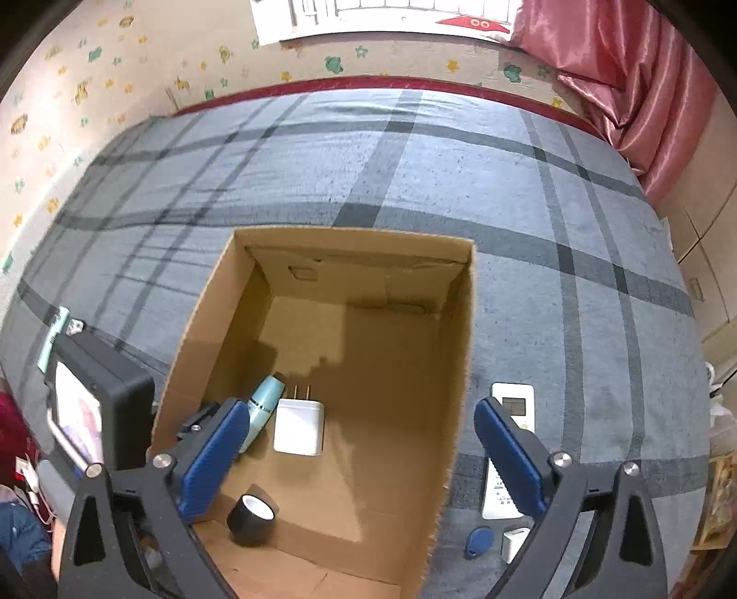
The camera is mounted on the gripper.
What's the camera's distance to the spot at (267, 261)? In cm, please. Answer: 27.3
Which lies at a shorter distance from the camera: the spot at (360, 361) or the spot at (360, 202)? Answer: spot at (360, 361)
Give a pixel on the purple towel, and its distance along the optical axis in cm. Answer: not in this picture
